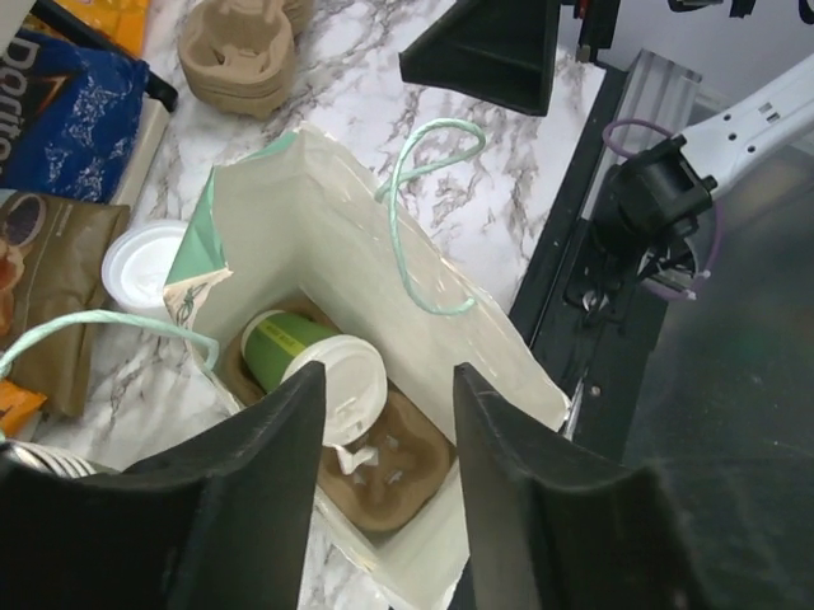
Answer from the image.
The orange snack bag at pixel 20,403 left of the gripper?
Yes
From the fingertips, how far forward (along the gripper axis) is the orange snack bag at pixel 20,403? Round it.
5 in.
